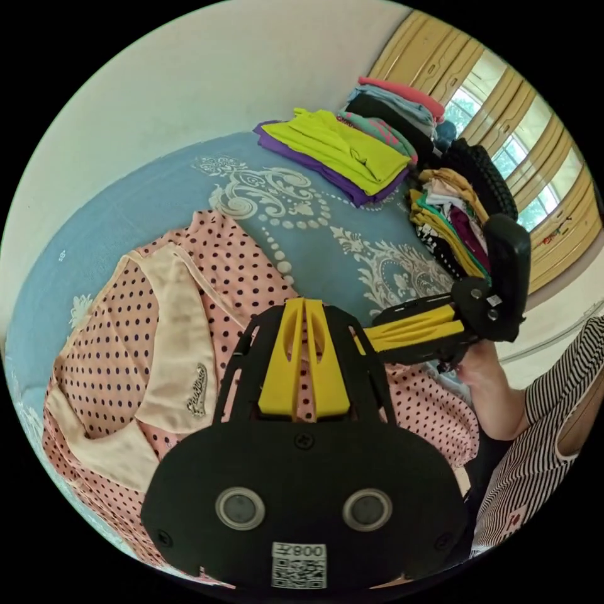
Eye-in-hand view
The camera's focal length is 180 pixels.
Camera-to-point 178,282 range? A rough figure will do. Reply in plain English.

Point 178,282 is at a depth of 20 cm.

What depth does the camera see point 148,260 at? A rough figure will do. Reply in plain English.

From the lens, point 148,260 is about 19 cm away.

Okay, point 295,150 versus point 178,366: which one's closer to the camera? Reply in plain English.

Between point 295,150 and point 178,366, the one more in the foreground is point 178,366.

